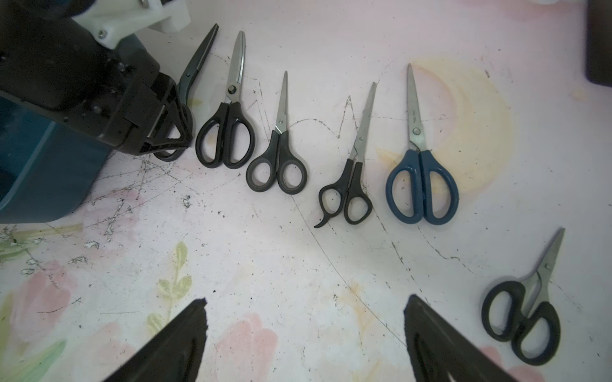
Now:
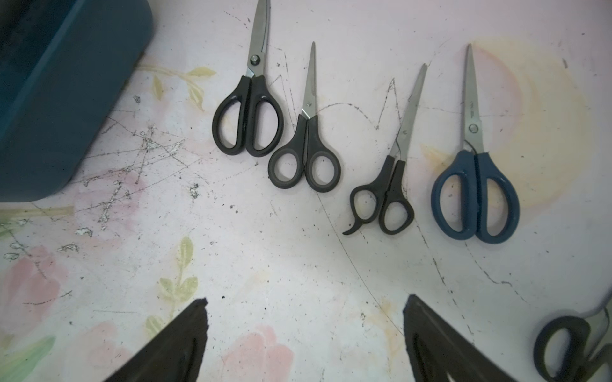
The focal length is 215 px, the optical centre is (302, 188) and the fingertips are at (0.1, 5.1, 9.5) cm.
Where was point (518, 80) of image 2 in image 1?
[451, 89]
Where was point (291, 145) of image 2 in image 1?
[265, 155]
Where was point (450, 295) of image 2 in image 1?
[408, 272]
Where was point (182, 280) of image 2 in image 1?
[178, 279]
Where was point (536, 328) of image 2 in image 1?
[482, 294]
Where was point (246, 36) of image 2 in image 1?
[226, 70]
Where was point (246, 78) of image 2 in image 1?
[224, 104]
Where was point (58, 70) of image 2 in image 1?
[74, 110]
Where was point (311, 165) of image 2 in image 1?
[282, 171]
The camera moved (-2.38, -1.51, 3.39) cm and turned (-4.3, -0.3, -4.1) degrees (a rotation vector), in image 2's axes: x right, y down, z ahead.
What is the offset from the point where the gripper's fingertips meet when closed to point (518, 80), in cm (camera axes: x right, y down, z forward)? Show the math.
Same point in image 1: (451, 89)
Lens distortion: small
Without the rotation = (451, 89) rotated by (4.3, 0.3, 4.1) degrees = (466, 80)
Shift in x = 466 - 518 = -52 px
Pixels from centre = 466 - 302 = 164 px
Depth = (focal length × move right - pixels from centre × move ahead) / shift = (215 × (-2.38) - 164 × 3.39) / (-52) = (-511.7 - 555.96) / (-52) = -1067.66 / (-52) = 20.5 cm
Right of the camera ≈ 20.7 cm
Down from the camera ≈ -9.7 cm
From the fingertips = (right, down, depth) - fingertips = (20.7, -9.7, 20.5) - (0.1, 5.1, 9.5) = (20.6, -14.8, 11.0) cm
Would closing now pinch that exact spot? no
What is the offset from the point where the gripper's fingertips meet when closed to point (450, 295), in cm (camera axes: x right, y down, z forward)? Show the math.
Same point in image 1: (408, 272)
Lens distortion: small
Without the rotation = (408, 272) rotated by (4.3, 0.3, 4.1) degrees = (401, 261)
Shift in x = 401 - 450 = -49 px
Pixels from centre = 401 - 302 = 99 px
Depth = (focal length × move right - pixels from centre × move ahead) / shift = (215 × (-2.38) - 99 × 3.39) / (-49) = (-511.7 - 335.61) / (-49) = -847.31 / (-49) = 17.3 cm
Right of the camera ≈ 11.9 cm
Down from the camera ≈ 8.1 cm
From the fingertips = (right, down, depth) - fingertips = (11.9, 8.1, 17.3) - (0.1, 5.1, 9.5) = (11.8, 3.0, 7.8) cm
Would closing now pinch that exact spot? no
